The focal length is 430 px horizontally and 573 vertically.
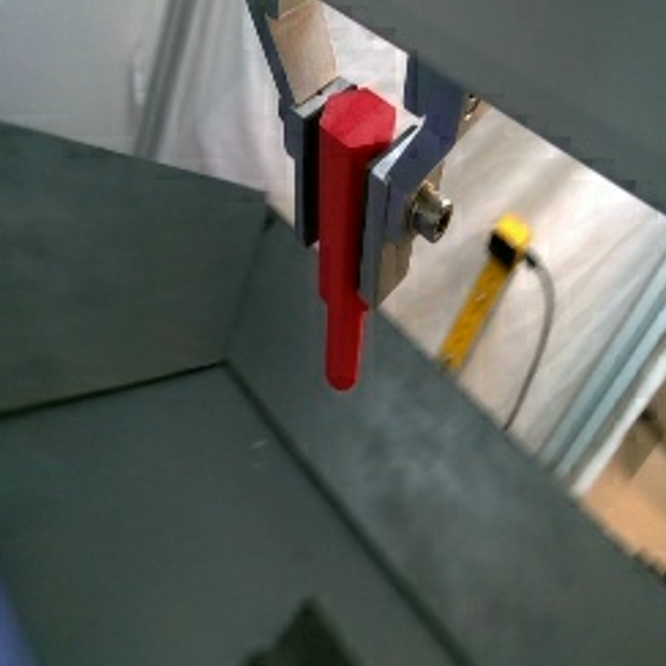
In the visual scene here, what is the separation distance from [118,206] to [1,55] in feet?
1.81

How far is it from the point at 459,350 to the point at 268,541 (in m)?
0.34

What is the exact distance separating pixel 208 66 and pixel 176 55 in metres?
0.11

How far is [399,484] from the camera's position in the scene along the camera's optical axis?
539mm

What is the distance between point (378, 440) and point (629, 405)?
12.29 inches

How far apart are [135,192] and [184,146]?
1.194 ft

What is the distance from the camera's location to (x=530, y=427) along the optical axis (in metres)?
0.61

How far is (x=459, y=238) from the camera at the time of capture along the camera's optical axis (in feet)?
2.17

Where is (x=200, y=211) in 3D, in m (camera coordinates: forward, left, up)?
(0.587, 0.183, 0.126)

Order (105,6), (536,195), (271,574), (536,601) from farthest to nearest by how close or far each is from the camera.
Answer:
(105,6), (536,195), (536,601), (271,574)

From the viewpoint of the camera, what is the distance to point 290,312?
640 millimetres

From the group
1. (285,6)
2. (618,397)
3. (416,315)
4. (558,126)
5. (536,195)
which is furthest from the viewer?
(416,315)

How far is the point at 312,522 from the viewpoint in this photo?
0.50 metres

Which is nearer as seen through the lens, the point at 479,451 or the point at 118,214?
the point at 118,214

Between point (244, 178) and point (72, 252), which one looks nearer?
point (72, 252)

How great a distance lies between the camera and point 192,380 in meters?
0.56

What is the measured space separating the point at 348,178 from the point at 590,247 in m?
0.58

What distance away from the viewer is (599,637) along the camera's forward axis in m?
0.47

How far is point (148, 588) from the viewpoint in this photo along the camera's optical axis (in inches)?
13.72

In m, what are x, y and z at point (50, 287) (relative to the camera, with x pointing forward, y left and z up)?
(0.418, 0.284, 0.034)

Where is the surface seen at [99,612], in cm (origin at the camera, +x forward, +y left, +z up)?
(31.6, 17.7, -16.0)

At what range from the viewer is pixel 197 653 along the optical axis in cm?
33.3
